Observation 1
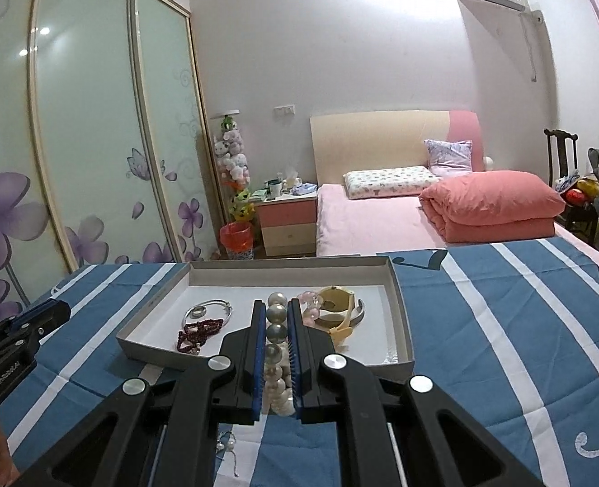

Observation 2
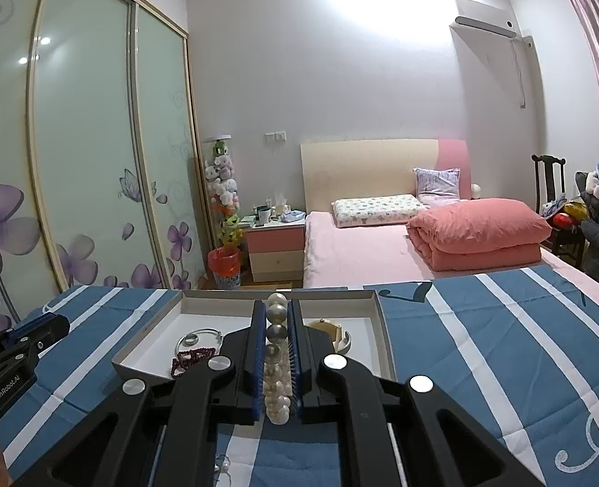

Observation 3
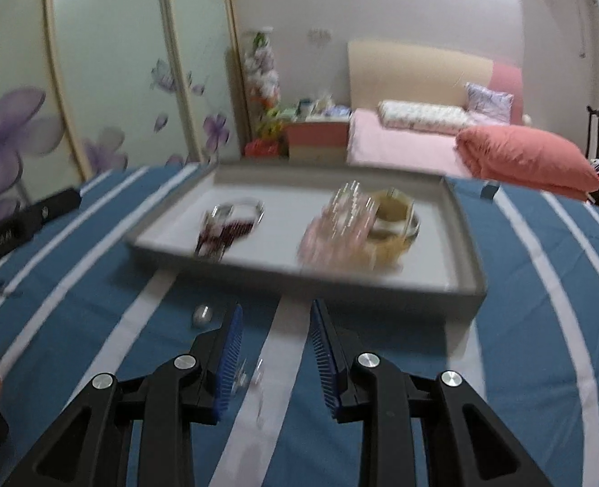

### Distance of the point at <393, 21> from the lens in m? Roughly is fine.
The camera depth at the point at <393, 21> is 1.5m.

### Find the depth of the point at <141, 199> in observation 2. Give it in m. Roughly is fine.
The point at <141, 199> in observation 2 has a depth from the camera of 1.5m.

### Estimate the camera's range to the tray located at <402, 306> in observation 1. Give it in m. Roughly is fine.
The camera sees the tray located at <402, 306> in observation 1 at a depth of 0.3m.

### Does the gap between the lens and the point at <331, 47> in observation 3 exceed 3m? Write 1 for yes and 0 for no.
0

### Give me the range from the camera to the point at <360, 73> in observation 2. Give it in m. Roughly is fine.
The point at <360, 73> in observation 2 sits 2.0m from the camera.

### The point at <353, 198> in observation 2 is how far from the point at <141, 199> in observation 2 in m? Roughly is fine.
The vector from the point at <141, 199> in observation 2 to the point at <353, 198> in observation 2 has a length of 1.6m.

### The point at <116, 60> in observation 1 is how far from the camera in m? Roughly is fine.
Along the camera's viewing axis, the point at <116, 60> in observation 1 is 1.0m out.

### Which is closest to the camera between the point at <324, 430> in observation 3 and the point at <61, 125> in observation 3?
Of the point at <324, 430> in observation 3 and the point at <61, 125> in observation 3, the lower depth value goes to the point at <324, 430> in observation 3.

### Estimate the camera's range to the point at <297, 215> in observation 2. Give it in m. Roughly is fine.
The point at <297, 215> in observation 2 has a depth from the camera of 2.1m.

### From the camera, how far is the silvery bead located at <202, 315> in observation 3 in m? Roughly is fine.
Along the camera's viewing axis, the silvery bead located at <202, 315> in observation 3 is 0.2m out.

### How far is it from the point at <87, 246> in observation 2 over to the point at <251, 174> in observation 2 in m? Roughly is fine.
The segment joining the point at <87, 246> in observation 2 and the point at <251, 174> in observation 2 has a length of 1.5m.

